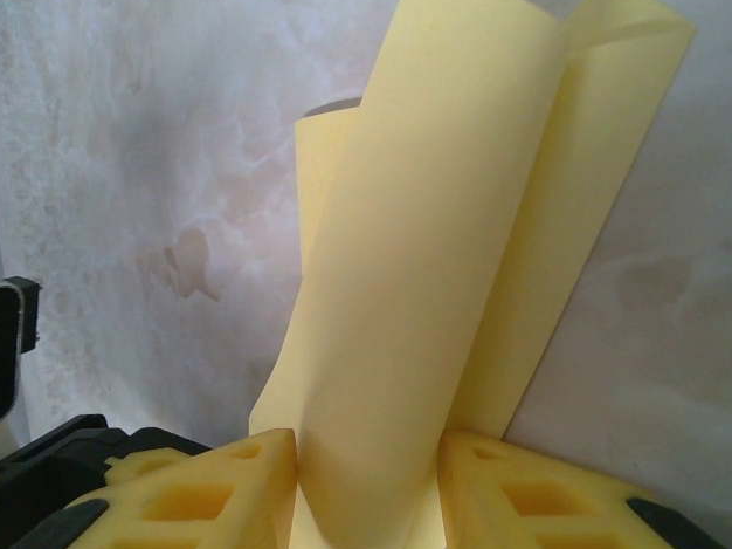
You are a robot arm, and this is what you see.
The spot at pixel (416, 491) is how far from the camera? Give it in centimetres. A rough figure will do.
9 centimeters.
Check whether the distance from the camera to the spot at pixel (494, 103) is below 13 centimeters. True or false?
True.
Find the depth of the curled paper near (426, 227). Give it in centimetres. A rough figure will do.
8 centimeters.
